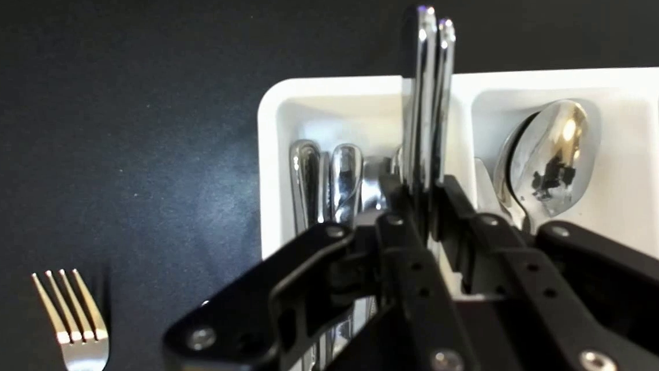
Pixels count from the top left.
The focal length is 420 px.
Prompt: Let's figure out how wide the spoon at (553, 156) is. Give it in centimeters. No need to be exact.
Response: 6

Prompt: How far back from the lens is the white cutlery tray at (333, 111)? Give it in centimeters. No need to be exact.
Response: 22

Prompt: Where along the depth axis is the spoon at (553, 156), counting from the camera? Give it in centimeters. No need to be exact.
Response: 21

